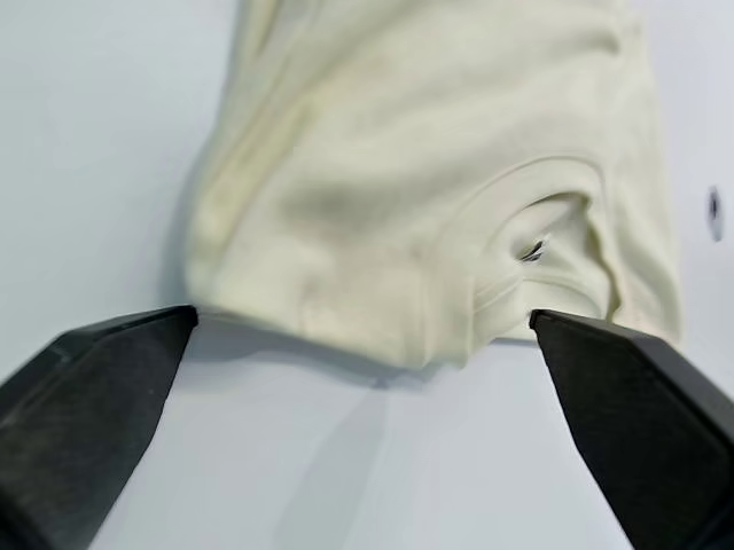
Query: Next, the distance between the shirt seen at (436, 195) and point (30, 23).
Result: Roughly 11.2 cm
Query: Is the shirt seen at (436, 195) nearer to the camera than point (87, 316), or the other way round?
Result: Point (87, 316)
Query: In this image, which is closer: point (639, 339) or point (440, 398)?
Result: Point (639, 339)
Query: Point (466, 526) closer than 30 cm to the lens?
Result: Yep
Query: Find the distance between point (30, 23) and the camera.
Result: Roughly 7.7 cm
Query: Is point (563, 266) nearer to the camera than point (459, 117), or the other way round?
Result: Point (459, 117)
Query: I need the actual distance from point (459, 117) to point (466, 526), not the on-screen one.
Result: Roughly 17.3 cm
